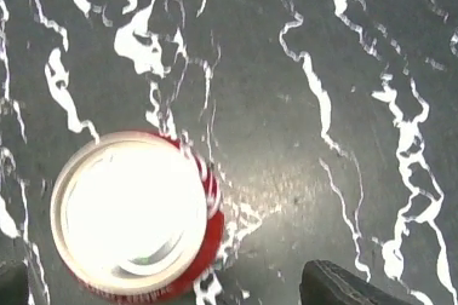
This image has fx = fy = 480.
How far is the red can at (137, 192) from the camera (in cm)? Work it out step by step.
Physical size: about 6.0 cm
Edge pixels: (137, 132), (137, 303)
Apparent size = 303 - 132 = 171 px
Depth = focal length * physical size / apparent size = 480 * 6.0 / 171 = 16.8 cm
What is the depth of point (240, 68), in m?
0.281
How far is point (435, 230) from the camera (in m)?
0.267
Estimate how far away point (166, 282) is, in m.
0.162
